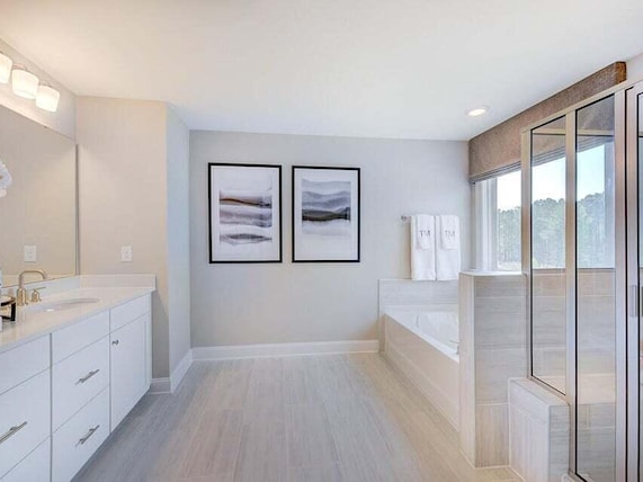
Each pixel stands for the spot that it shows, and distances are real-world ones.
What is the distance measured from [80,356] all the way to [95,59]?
5.78 feet

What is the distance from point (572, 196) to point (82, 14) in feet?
8.60

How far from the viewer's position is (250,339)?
3.08 metres

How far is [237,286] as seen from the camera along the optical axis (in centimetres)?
305

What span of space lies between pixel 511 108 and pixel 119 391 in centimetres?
368

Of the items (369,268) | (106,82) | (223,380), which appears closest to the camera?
(106,82)

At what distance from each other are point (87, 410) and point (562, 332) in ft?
8.45

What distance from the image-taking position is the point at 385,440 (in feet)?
6.00

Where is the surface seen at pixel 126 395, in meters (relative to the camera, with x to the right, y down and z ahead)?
(-1.32, 1.05, 1.93)

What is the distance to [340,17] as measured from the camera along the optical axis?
1465 mm

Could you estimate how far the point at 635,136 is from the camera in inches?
50.2

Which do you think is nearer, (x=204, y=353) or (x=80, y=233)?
(x=80, y=233)

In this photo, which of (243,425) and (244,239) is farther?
(244,239)

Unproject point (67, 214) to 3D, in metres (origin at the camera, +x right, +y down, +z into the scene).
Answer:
(-1.91, -0.20, 2.14)

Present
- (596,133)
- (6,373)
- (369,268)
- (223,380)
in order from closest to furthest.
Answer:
(6,373), (596,133), (223,380), (369,268)

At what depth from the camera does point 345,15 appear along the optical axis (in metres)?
1.45

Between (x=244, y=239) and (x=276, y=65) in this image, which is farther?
(x=244, y=239)

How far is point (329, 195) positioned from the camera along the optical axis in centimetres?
318

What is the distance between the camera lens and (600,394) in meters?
1.42

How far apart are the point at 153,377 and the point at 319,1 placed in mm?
2794

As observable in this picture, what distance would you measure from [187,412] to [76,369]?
35.9 inches

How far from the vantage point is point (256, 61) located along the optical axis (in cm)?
182

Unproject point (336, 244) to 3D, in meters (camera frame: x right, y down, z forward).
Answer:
(0.15, 0.04, 3.19)
